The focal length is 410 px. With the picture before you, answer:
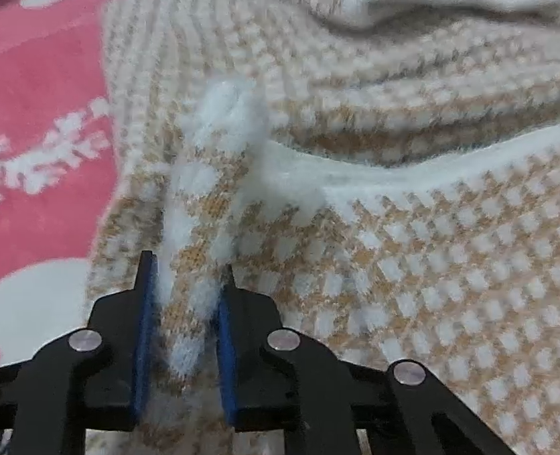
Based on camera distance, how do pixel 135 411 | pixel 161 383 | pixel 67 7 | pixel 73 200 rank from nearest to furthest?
pixel 135 411 → pixel 161 383 → pixel 73 200 → pixel 67 7

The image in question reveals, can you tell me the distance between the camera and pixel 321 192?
0.146 m

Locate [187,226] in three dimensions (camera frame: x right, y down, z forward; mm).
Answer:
(-25, 0, 111)

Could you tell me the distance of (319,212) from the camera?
0.469ft

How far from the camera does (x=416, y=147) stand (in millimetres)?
176

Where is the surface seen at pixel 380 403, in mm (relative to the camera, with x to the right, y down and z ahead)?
(21, 35, 74)

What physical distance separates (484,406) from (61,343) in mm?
119

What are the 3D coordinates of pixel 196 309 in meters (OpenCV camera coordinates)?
(-0.021, 0.021, 0.104)

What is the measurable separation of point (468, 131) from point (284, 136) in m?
0.091

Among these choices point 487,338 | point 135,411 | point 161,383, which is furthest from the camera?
point 487,338

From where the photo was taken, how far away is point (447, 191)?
0.517 ft

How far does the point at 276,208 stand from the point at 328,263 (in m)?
0.027

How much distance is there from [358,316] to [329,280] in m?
0.016

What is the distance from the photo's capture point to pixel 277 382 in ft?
0.257

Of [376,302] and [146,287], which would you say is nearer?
[146,287]

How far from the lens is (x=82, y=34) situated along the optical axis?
29.6 cm

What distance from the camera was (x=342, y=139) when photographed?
17.0cm

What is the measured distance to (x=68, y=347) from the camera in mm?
72

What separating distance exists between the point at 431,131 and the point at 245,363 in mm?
140

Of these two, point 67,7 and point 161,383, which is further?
point 67,7

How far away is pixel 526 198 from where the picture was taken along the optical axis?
14.8cm

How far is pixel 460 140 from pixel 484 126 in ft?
0.049

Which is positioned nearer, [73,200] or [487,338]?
[487,338]
